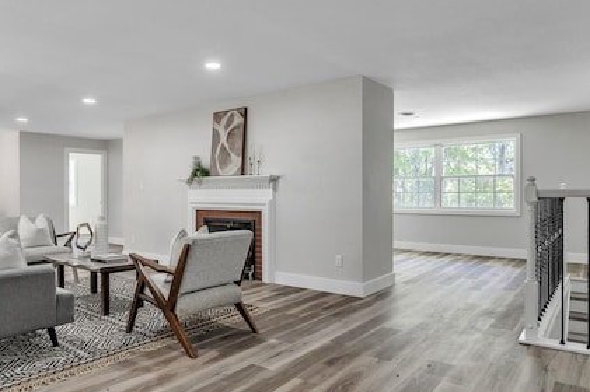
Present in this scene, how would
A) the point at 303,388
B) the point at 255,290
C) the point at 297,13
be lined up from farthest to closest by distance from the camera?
the point at 255,290 → the point at 297,13 → the point at 303,388

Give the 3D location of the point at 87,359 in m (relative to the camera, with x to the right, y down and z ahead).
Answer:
(-1.39, 1.09, 2.94)

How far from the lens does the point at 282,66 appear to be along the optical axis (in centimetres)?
437

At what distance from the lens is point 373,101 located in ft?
16.2

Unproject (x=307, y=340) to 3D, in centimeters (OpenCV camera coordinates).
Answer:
(9, 110, 334)

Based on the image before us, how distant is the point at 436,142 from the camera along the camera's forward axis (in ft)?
26.6

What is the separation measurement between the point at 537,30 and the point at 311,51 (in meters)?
1.80

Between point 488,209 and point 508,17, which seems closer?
point 508,17

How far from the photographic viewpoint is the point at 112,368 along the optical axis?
2801 millimetres

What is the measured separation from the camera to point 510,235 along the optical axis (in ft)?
24.1

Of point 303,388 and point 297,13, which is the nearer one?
point 303,388

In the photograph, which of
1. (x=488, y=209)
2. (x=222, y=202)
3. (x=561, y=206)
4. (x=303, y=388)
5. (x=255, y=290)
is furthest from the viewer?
(x=488, y=209)

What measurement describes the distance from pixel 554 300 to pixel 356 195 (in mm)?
2256

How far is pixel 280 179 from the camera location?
541 centimetres

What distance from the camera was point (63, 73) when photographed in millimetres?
4562

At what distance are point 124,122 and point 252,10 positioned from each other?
5287 millimetres

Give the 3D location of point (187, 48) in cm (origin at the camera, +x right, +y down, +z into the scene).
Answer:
(-94, -129, 380)

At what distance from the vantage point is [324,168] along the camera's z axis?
16.5ft

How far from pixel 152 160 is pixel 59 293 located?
425 centimetres

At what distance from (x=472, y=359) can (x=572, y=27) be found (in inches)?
102

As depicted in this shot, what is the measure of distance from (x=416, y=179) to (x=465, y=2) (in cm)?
573

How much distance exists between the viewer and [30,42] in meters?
3.60

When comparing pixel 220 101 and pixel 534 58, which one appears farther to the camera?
pixel 220 101
